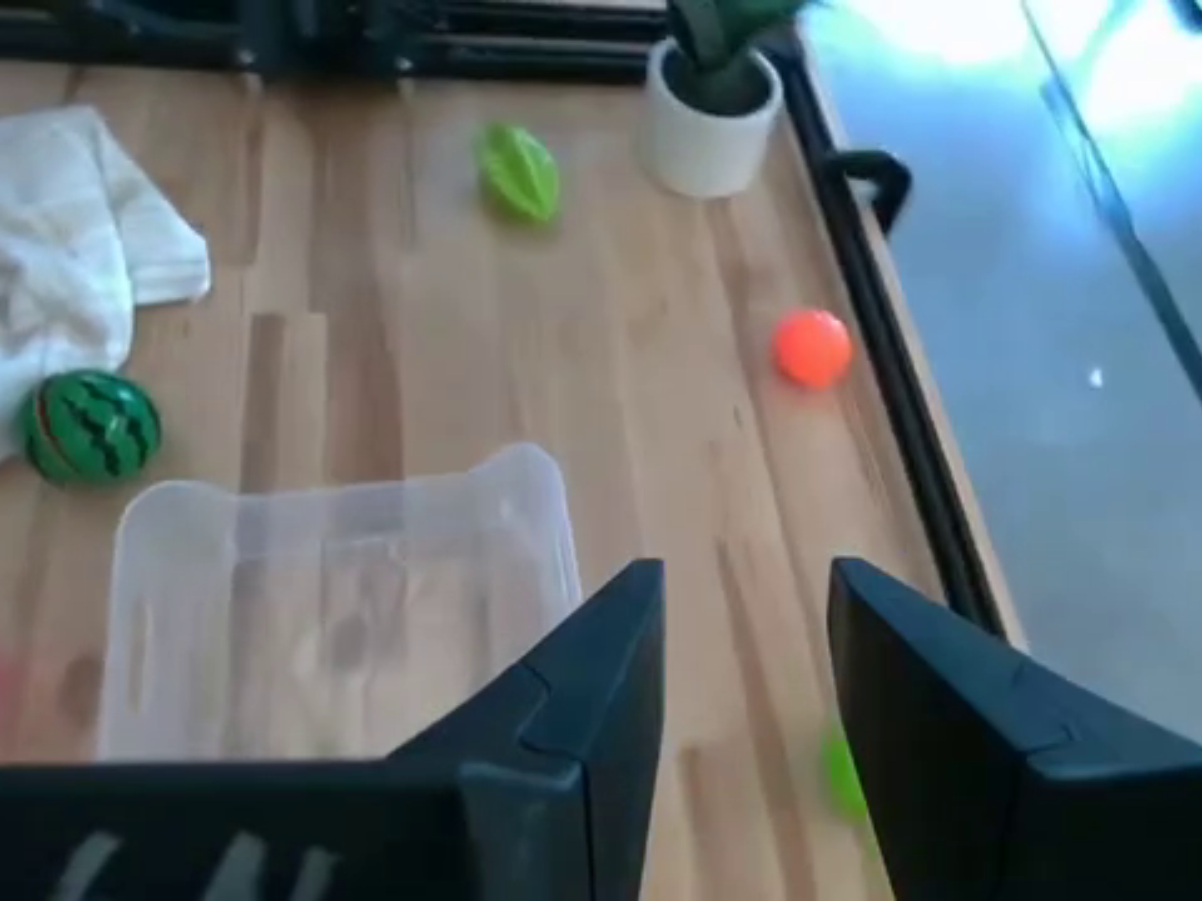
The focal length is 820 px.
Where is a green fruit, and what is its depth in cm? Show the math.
Position in the image: (91, 434)
Opposite edges: (88, 371), (88, 481)
Span in the image = 481 - 371 = 110 px
Real span ≈ 5.7 cm
Depth = focal length * real span / span in the image = 820 * 5.7 / 110 = 42.5 cm
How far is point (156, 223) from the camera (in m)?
0.508
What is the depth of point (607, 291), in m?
0.574
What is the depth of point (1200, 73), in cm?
264.8
